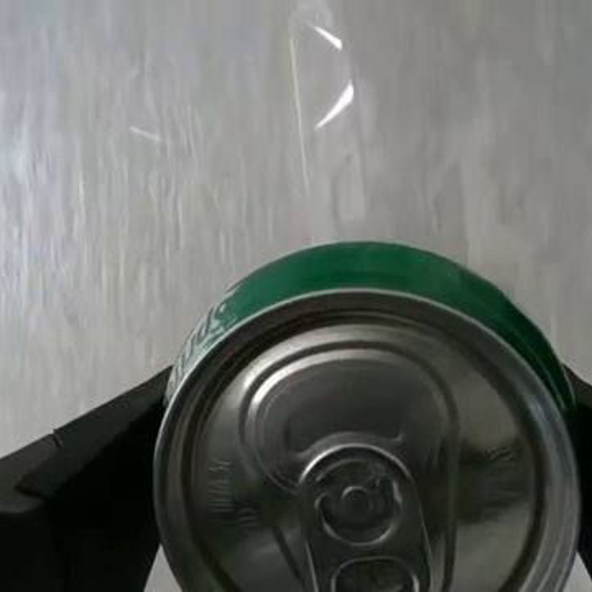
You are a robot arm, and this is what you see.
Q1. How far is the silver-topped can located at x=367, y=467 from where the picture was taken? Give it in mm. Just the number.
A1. 73

